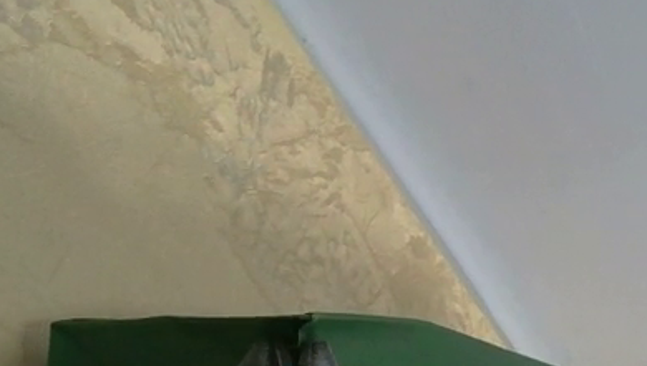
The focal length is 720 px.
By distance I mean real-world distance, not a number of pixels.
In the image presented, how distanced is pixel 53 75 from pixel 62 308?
0.071 metres

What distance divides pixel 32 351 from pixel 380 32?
8.43 inches

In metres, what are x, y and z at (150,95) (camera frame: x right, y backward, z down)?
(-0.059, -0.249, -0.030)

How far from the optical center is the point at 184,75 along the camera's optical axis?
10.37 inches

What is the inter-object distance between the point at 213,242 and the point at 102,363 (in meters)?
0.087

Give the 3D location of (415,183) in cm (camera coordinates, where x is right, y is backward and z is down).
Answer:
(5.0, -39.4, 0.1)

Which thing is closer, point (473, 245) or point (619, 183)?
point (619, 183)

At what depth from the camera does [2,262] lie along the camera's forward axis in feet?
0.638

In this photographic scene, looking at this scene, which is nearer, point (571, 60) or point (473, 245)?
point (571, 60)

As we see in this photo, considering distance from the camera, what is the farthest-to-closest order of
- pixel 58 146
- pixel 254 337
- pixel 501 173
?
pixel 501 173 > pixel 58 146 > pixel 254 337

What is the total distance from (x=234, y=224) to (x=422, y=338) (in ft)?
0.353

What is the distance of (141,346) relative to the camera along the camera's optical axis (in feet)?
0.555

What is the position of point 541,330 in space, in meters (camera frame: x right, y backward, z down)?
(0.145, -0.468, 0.099)

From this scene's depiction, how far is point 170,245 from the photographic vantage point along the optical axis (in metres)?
0.243

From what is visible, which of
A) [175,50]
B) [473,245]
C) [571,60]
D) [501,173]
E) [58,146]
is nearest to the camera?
[58,146]

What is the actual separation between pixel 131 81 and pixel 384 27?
0.448 ft

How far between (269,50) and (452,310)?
0.592 feet

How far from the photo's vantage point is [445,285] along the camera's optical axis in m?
0.394

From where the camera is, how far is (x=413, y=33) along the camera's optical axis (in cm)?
33.5

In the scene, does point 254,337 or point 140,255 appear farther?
point 140,255

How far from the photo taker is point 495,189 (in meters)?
0.390

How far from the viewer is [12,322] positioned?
193mm

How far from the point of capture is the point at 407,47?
0.341 meters
